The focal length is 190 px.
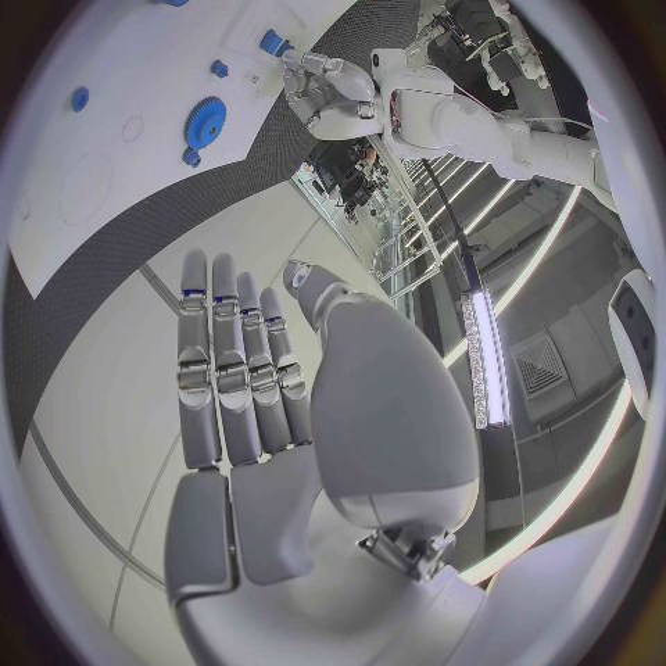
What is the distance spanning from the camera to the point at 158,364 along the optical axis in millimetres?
783

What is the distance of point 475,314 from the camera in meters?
0.528

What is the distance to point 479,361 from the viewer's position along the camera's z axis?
48.5cm

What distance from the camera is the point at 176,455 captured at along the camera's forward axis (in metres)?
0.808

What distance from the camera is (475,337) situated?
51.2cm
